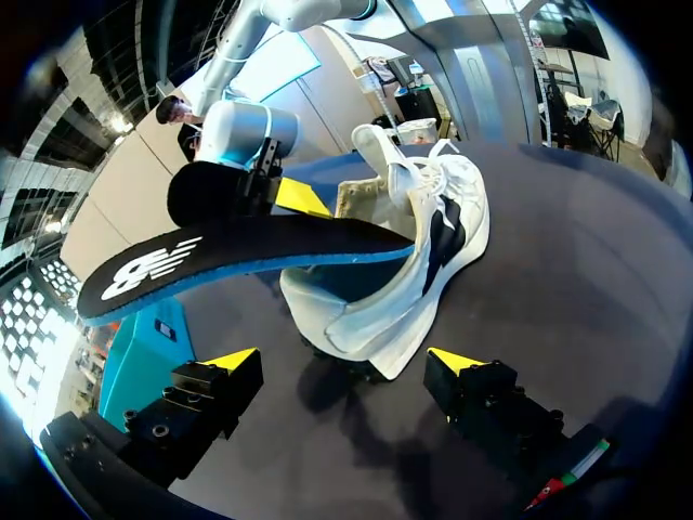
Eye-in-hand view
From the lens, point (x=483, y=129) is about 51.9 cm away.
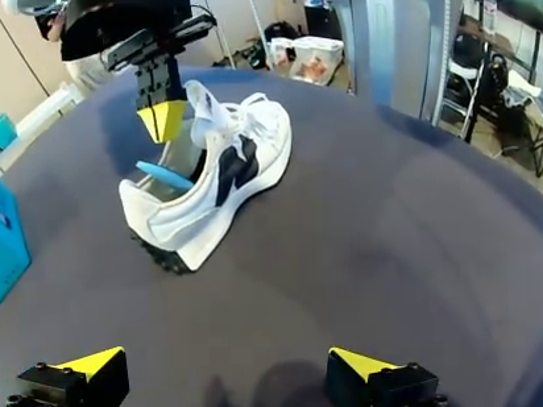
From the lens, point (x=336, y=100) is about 50.0 cm away.
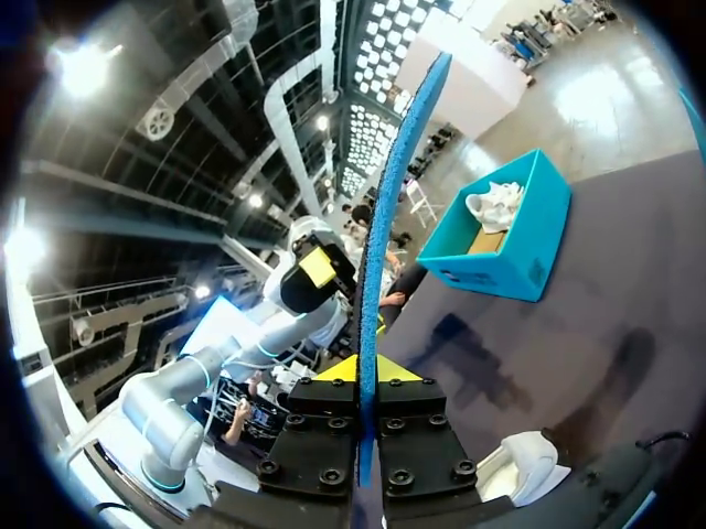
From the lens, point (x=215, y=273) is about 623.9 cm away.
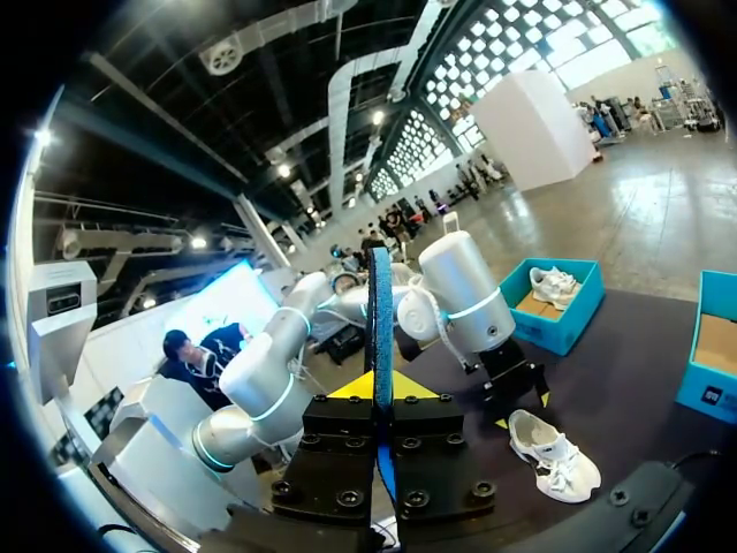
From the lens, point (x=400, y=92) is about 548.8 cm away.
